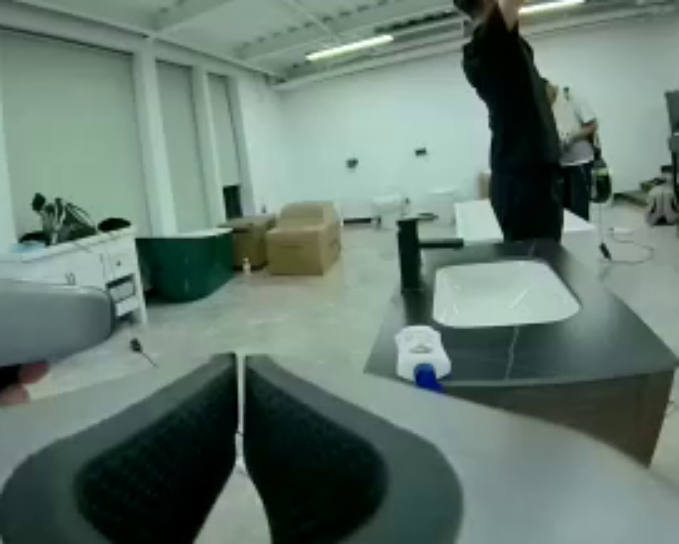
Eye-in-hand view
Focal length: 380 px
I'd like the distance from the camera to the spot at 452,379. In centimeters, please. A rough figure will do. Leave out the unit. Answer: 61
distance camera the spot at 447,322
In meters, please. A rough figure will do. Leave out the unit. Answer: 0.81
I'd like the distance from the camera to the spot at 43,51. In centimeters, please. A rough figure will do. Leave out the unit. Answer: 228
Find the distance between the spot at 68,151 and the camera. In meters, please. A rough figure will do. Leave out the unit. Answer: 2.72
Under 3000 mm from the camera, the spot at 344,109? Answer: No
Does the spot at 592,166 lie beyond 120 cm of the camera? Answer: Yes
